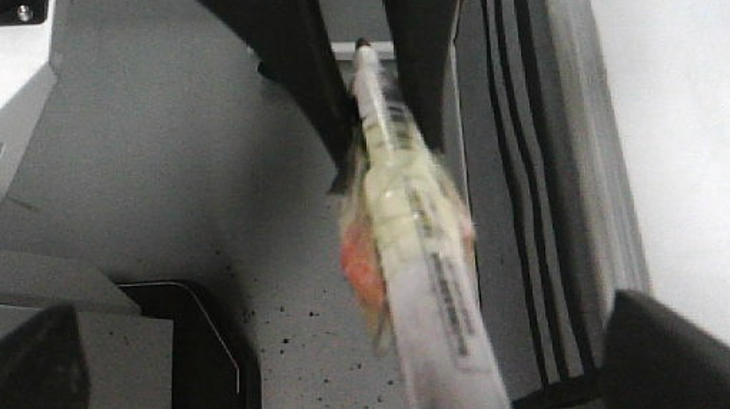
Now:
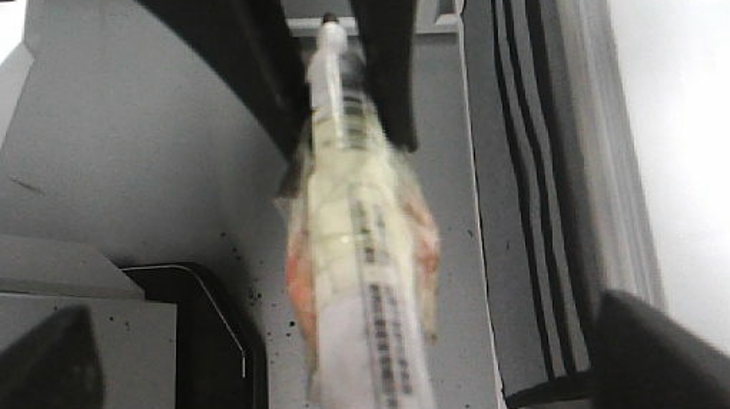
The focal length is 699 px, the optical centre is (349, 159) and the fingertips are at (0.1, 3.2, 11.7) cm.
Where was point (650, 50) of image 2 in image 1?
[636, 74]
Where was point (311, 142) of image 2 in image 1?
[364, 144]
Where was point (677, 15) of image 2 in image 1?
[660, 41]
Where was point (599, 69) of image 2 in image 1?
[590, 91]
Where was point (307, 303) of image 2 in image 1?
[369, 276]
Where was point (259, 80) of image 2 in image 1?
[321, 94]
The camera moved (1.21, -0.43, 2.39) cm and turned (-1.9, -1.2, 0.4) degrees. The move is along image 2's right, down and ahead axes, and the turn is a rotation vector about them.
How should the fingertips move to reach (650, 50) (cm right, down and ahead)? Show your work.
Same point in image 1: (636, 74)
Lens distortion: small
Corrected for the turn = (636, 74) rotated by (1.9, 1.2, -0.4) degrees = (654, 47)
Parallax in x = 654 - 650 = 4 px, too small to triangulate
Depth by eye: about 25.3 cm
Right of the camera = (x - centre x) * depth / focal length = (650 - 349) * 25.3 / 699 = 10.9 cm
Down from the camera = (y - centre y) * depth / focal length = (50 - 159) * 25.3 / 699 = -3.9 cm
Offset = (right, down, depth) - fingertips = (10.9, -3.9, 25.3) - (0.1, 3.2, 11.7) = (10.8, -7.1, 13.6) cm
Would the fingertips close on that exact spot? no
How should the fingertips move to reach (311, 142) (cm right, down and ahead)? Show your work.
Same point in image 1: (364, 144)
Lens distortion: small
Corrected for the turn = (364, 144) rotated by (1.9, 1.2, -0.4) degrees = (378, 121)
Parallax in x = 378 - 311 = 67 px
Pixels from centre = 378 - 349 = 29 px
Depth = (focal length * move right - pixels from centre * move ahead) / parallax = (699 * 1.21 - 29 * 2.39) / 67 = (845.79 - 69.31) / 67 = 776.48 / 67 = 11.6 cm
Right of the camera = (x - centre x) * depth / focal length = (311 - 349) * 11.6 / 699 = -0.6 cm
Down from the camera = (y - centre y) * depth / focal length = (142 - 159) * 11.6 / 699 = -0.3 cm
Offset = (right, down, depth) - fingertips = (-0.6, -0.3, 11.6) - (0.1, 3.2, 11.7) = (-0.7, -3.5, -0.1) cm
Would the fingertips close on that exact spot? no
